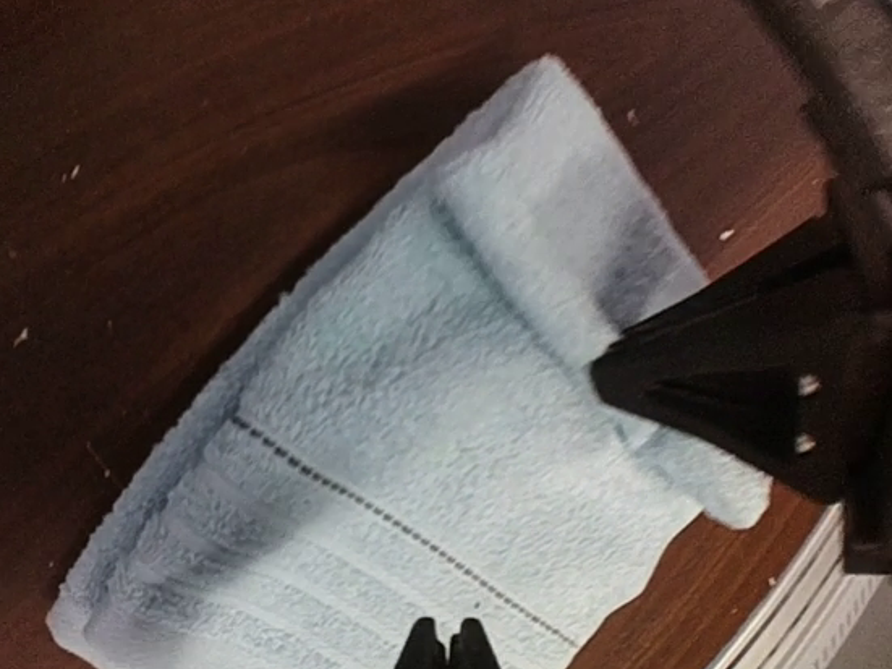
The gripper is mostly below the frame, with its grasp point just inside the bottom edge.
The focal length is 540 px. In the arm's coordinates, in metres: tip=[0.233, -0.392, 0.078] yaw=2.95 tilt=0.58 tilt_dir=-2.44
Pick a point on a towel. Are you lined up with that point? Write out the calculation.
Towel: pixel (403, 455)
Where the gripper would land: (369, 552)
Gap right in the picture ≈ 0.010 m
Gap up in the picture ≈ 0.027 m
Picture right, in the arm's axes = (cos(yaw), sin(yaw)) = (cos(2.95), sin(2.95)) = (-0.982, 0.190)
Picture up, in the arm's axes = (-sin(yaw), cos(yaw)) = (-0.190, -0.982)
Move = gap right * picture right + gap up * picture up = 0.010 * (-0.982, 0.190) + 0.027 * (-0.190, -0.982) = (-0.015, -0.025) m
Goal = tip + move = (0.233, -0.392) + (-0.015, -0.025) = (0.218, -0.417) m
Length of the move = sqrt((-0.015)^2 + (-0.025)^2) = 0.029 m
Lined up (within 0.02 m)? 0.029 >= 0.02, so no
